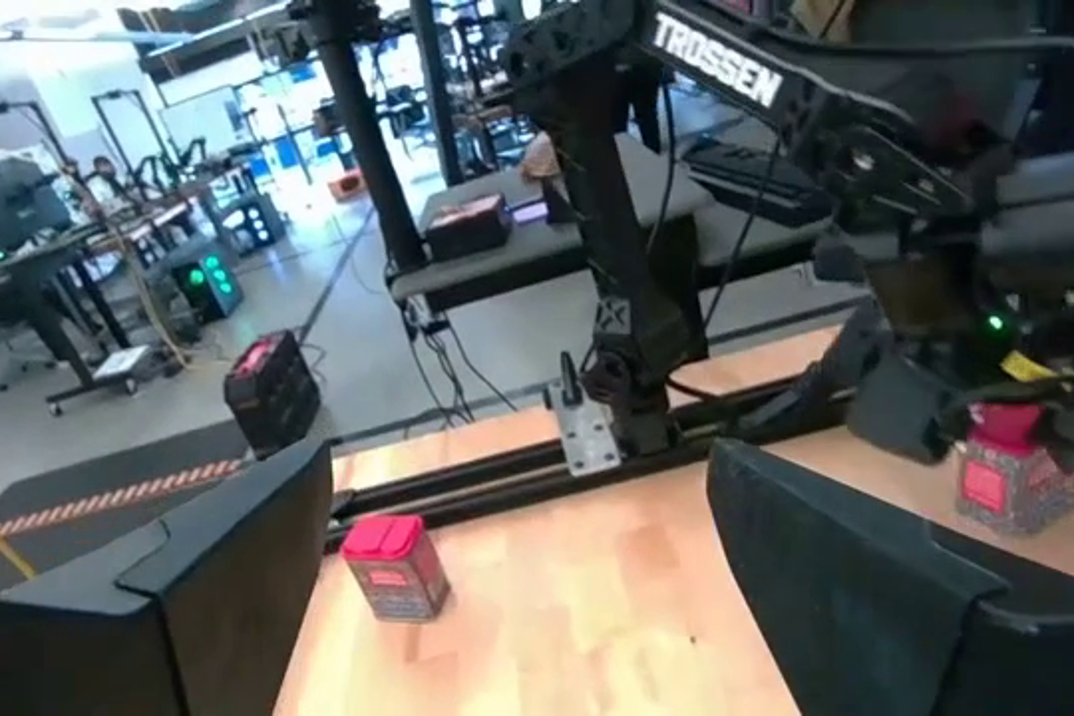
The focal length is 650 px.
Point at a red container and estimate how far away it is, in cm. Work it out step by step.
Pixel: (388, 549)
Edge pixels: (373, 518), (420, 621)
Apparent size = sqrt((420 - 373)^2 + (621 - 518)^2) = 113 px
Real size: about 9.7 cm
Distance from the camera = focal length * real size / apparent size = 650 * 9.7 / 113 = 55.8 cm
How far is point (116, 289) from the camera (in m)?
4.494
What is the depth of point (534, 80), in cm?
48.3
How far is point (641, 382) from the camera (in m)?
0.586
